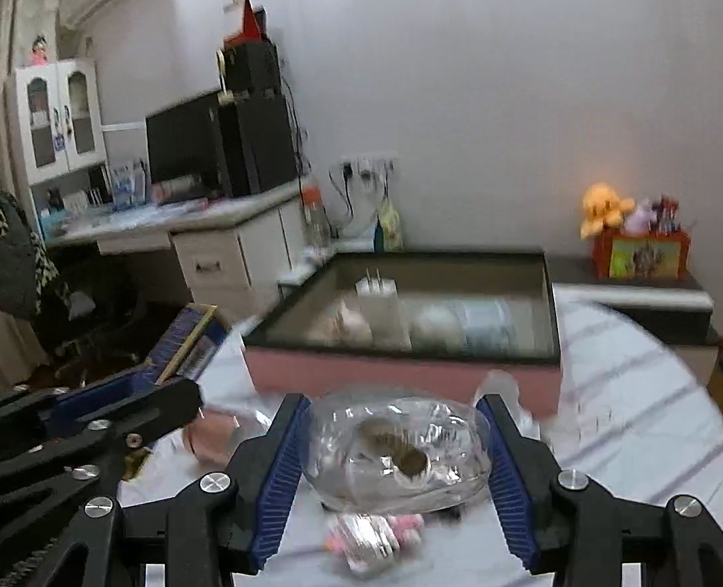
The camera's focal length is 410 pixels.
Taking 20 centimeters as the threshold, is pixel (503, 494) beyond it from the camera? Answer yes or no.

no

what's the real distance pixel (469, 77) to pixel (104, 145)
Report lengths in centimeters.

210.4 centimeters

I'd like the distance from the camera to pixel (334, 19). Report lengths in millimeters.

1315 millimeters or so.

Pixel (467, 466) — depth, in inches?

The camera is 3.8 inches from pixel (467, 466).

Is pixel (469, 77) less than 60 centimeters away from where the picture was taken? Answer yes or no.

no

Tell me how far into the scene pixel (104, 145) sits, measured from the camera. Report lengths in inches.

Depth: 80.0 inches.

